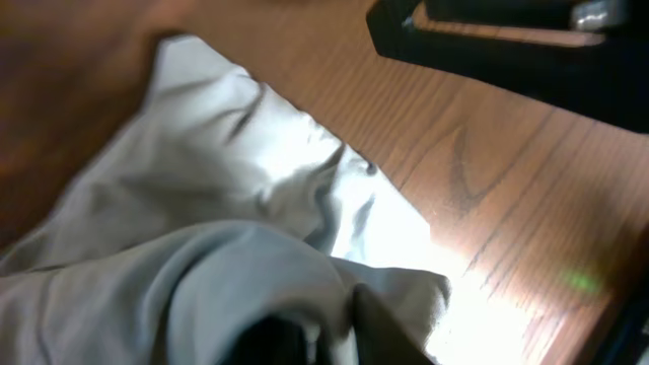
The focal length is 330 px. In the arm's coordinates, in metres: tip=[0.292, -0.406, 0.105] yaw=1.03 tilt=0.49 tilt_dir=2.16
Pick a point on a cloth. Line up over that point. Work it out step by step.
Cloth: at (274, 207)
Where the gripper would land: (285, 234)
Gap right in the picture ~ -0.008 m
Gap up in the picture ~ 0.016 m
Picture right, in the arm's axes = (cos(yaw), sin(yaw)) = (cos(1.03), sin(1.03)) = (0.515, 0.857)
Picture up, in the arm's axes = (-sin(yaw), cos(yaw)) = (-0.857, 0.515)
Move = gap right * picture right + gap up * picture up = -0.008 * (0.515, 0.857) + 0.016 * (-0.857, 0.515) = (-0.018, 0.001) m
New position = tip + move = (0.292, -0.406) + (-0.018, 0.001) = (0.274, -0.405) m
Distance to move = sqrt((-0.018)**2 + 0.001**2) = 0.018 m
Already lined up (within 0.02 m)? 0.018 < 0.02, so yes
